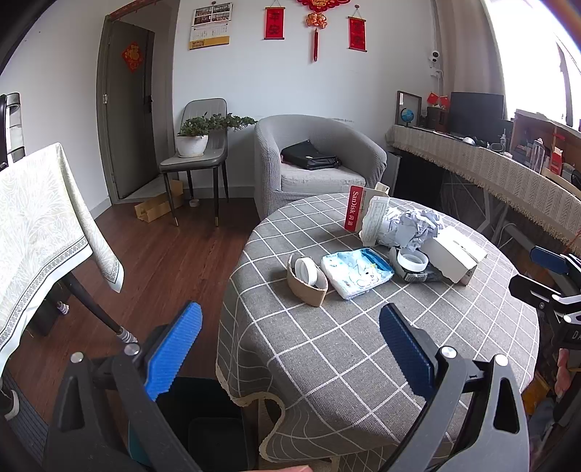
1. Between pixel 382,196 and pixel 327,81, how far is it? (in m)
1.51
2. Quick one: depth of pixel 242,98? (in m)
1.36
3. Give me the depth of pixel 138,218. (in m)
1.47
4. Which has the larger distance to the camera, pixel 228,88 or pixel 415,195?
pixel 415,195
5. Which is farther away in this picture, pixel 382,196 or pixel 327,81?
pixel 327,81
6. Is pixel 207,183 more distant from the camera than 0.9 m?
yes
7. Report the point-to-point distance between pixel 207,183 and pixel 415,195. (in m)
1.66
